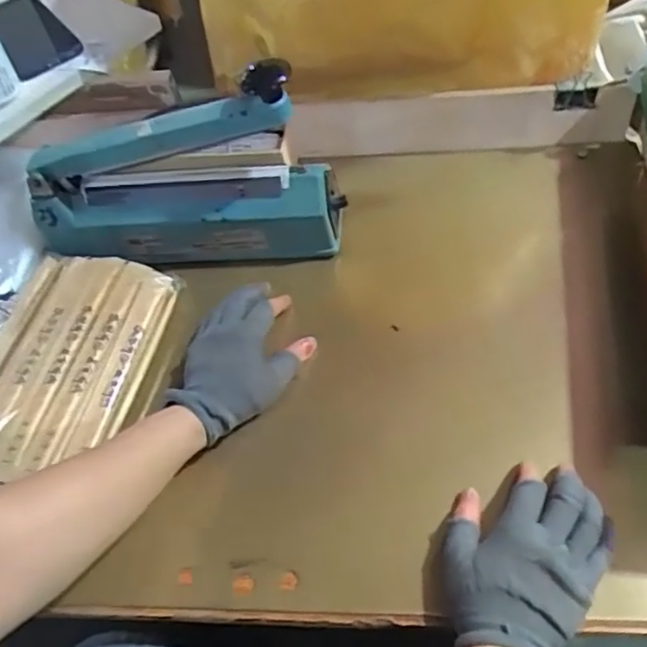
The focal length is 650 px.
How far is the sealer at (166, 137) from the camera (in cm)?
62.6
